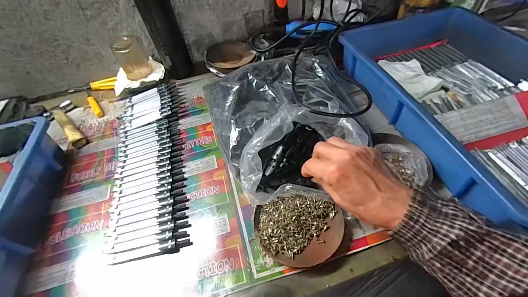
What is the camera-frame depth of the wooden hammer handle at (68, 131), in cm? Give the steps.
Edge pixels: (54, 110), (83, 146)
Actual size across the line of sight ≈ 9.4 cm
Apparent size = √((83 - 54)² + (146 - 110)²) = 46 px
Focal length ≈ 240 px
Distance = focal length · actual size / apparent size = 240 · 9.4 / 46 = 49.0 cm
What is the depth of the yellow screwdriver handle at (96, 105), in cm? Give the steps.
Edge pixels: (88, 96), (101, 117)
Actual size across the line of sight ≈ 5.5 cm
Apparent size = √((101 - 88)² + (117 - 96)²) = 25 px
Distance = focal length · actual size / apparent size = 240 · 5.5 / 25 = 52.8 cm
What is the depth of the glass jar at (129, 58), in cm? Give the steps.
Edge pixels: (120, 37), (144, 78)
Actual size across the line of sight ≈ 10.8 cm
Apparent size = √((144 - 120)² + (78 - 37)²) = 48 px
Distance = focal length · actual size / apparent size = 240 · 10.8 / 48 = 54.0 cm
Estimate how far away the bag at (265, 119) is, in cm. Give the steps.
Edge pixels: (214, 131), (370, 131)
Actual size across the line of sight ≈ 26.4 cm
Apparent size = 370 - 214 = 156 px
Distance = focal length · actual size / apparent size = 240 · 26.4 / 156 = 40.6 cm
